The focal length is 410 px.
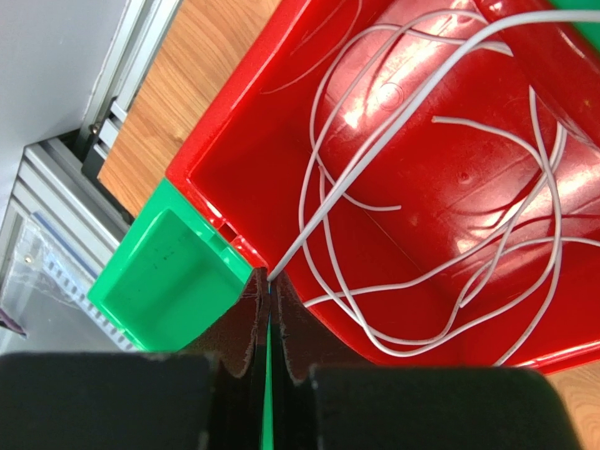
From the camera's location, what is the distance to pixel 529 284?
195mm

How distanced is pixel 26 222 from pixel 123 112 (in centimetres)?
17.7

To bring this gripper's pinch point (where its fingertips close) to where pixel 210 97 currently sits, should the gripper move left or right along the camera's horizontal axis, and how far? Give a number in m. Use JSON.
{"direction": "left", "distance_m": 0.040}

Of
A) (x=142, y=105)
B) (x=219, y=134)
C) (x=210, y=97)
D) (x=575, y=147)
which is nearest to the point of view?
(x=219, y=134)

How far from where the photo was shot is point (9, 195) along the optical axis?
14.16 inches

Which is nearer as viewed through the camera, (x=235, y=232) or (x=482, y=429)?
(x=482, y=429)

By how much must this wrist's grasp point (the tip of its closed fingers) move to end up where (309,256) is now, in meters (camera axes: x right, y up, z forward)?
(0.014, 0.008, 0.017)

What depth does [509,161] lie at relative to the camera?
0.178 meters

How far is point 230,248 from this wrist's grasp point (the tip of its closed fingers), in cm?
2.5

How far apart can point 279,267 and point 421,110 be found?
0.097m

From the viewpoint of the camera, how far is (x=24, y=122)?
0.290m

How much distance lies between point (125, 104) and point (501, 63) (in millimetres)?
236

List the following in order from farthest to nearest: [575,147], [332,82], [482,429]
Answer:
1. [332,82]
2. [575,147]
3. [482,429]

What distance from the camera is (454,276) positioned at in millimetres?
214

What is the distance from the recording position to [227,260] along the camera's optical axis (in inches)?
6.51

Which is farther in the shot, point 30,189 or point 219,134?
point 30,189

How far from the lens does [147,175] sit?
276mm

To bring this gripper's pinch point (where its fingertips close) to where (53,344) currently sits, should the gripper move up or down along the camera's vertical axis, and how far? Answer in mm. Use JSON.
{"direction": "down", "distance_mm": 128}

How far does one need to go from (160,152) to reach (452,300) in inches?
7.76

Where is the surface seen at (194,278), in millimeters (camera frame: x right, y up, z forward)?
(-73, -37, 274)

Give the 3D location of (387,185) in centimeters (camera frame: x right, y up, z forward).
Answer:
(4.3, 1.9, 20.6)

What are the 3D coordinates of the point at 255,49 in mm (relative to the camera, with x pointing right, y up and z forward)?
(-13, 51, 118)

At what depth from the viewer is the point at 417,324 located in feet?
0.642

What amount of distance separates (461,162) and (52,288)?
412 mm

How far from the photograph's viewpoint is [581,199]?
17.2 centimetres

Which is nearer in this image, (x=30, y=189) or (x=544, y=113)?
(x=544, y=113)

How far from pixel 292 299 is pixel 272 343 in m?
0.028
